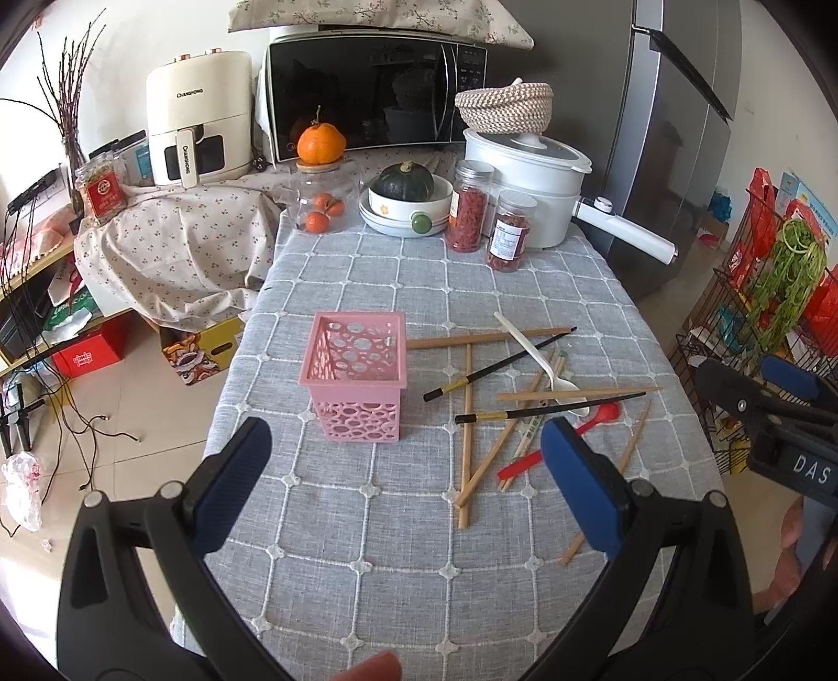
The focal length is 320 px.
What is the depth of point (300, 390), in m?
0.326
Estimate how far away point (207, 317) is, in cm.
63.1
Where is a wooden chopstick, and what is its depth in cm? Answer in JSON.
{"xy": [577, 542], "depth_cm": 20.7}
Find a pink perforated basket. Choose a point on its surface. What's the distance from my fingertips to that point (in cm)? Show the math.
Where the fingertips would meet: pixel (404, 413), depth: about 13.1 cm
Pink perforated basket: pixel (359, 386), depth: about 22.3 cm
Forward = object depth - fingertip depth = 22.3 - 13.1 = 9.2 cm
Right of the fingertips: about -3.2 cm
Down from the fingertips: about 0.5 cm
Distance = sqrt(forward^2 + right^2 + down^2) = sqrt(9.2^2 + (-3.2)^2 + 0.5^2) = 9.8 cm
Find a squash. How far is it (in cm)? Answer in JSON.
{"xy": [408, 180], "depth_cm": 49.6}
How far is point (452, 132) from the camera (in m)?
0.611
